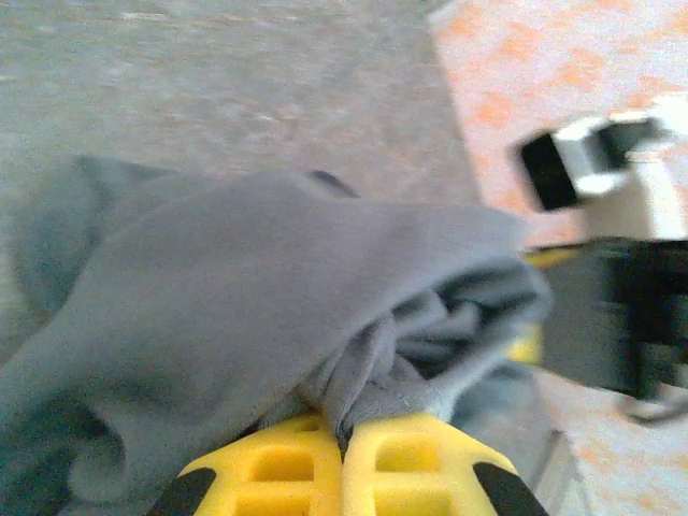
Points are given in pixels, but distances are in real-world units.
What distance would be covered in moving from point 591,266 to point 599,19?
0.54 meters

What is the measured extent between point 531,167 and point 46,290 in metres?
0.26

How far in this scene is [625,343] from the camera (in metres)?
0.17

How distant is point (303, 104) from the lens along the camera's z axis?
38.4cm

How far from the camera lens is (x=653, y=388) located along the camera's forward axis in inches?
6.59

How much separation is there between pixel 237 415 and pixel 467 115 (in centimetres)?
68.5

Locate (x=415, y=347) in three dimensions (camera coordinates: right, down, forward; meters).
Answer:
(0.017, 0.020, 0.094)

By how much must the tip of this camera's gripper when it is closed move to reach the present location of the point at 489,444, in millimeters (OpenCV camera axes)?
(179, 187, 409)

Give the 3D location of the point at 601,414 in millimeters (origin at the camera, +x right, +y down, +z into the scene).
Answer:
(406, 240, 648)

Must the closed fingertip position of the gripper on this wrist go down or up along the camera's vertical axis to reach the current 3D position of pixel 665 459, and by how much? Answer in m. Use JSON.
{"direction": "down", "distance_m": 0.255}

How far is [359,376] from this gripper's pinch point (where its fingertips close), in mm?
22

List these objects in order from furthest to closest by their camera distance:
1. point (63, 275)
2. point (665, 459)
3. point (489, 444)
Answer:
point (665, 459) → point (489, 444) → point (63, 275)

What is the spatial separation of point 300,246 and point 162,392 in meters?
0.05

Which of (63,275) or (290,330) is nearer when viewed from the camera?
(290,330)

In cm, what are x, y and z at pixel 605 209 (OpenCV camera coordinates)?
(13.2, -2.5, 20.8)

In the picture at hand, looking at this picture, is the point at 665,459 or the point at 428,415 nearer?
the point at 428,415

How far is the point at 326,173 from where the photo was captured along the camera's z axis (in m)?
0.38

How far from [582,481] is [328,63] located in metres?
0.74

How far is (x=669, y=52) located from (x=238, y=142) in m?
0.53

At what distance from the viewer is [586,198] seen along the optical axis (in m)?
0.21

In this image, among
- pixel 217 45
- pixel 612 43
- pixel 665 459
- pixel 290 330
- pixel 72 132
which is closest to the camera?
pixel 290 330

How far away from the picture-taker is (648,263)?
0.17 meters

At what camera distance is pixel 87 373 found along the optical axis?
11.5cm

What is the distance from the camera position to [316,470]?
0.06 meters

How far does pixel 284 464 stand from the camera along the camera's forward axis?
0.237ft

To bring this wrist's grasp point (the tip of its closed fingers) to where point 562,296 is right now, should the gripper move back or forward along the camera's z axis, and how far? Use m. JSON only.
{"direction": "forward", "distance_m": 0.074}

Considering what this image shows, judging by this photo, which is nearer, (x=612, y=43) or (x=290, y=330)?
(x=290, y=330)
